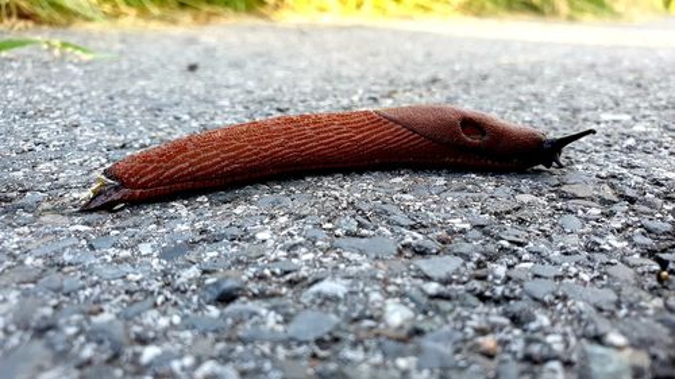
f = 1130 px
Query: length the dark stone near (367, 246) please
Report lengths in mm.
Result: About 12 mm.
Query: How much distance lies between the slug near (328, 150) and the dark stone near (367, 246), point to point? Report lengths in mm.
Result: About 40 mm.
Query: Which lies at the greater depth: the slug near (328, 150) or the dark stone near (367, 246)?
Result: The slug.
